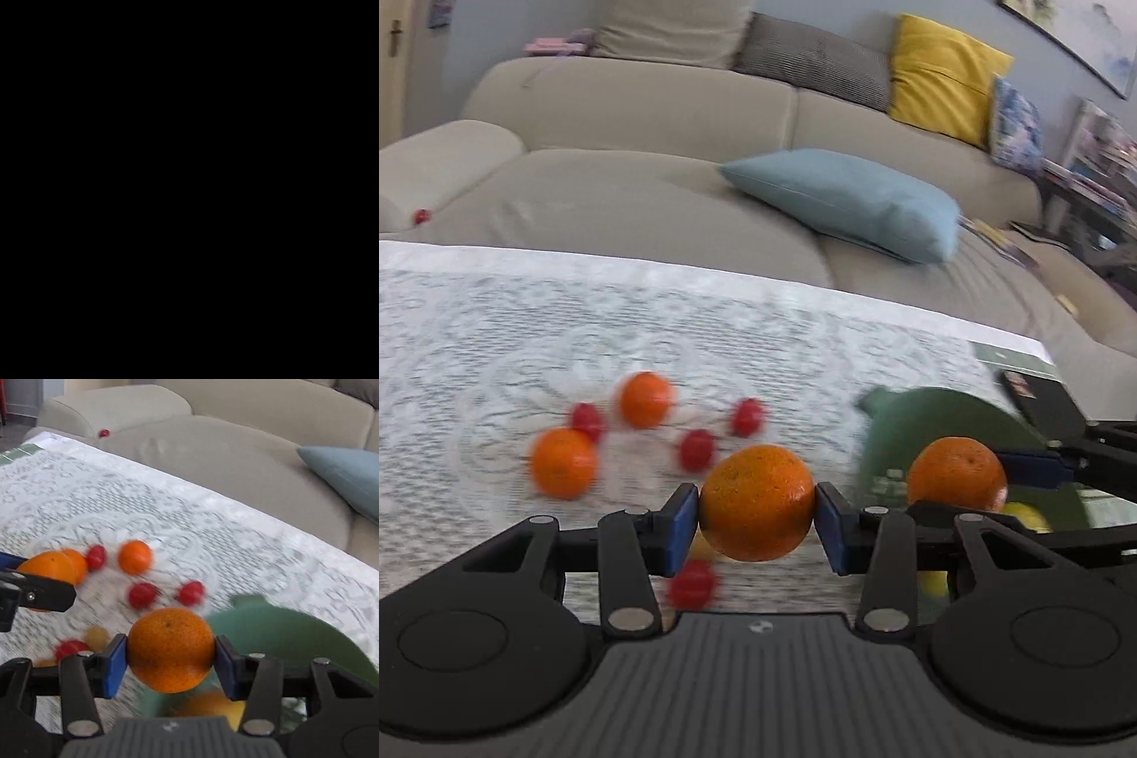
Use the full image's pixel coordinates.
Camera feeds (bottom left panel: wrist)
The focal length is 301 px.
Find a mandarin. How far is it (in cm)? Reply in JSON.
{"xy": [171, 649], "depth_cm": 12.5}
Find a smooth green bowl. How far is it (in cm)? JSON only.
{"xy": [296, 633], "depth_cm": 24.0}
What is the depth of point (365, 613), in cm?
36.5
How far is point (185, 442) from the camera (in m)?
0.768
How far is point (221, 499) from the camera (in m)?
0.550
